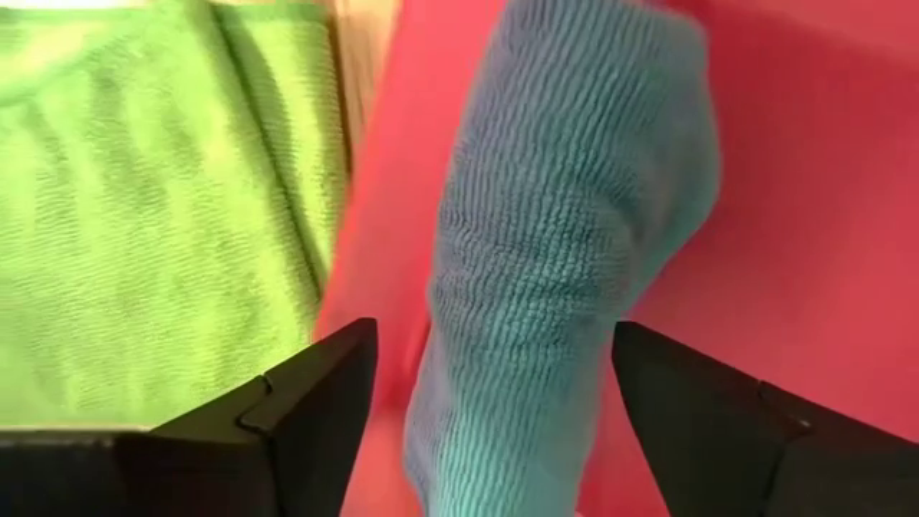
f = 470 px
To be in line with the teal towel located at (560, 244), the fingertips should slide 1 cm to the right.
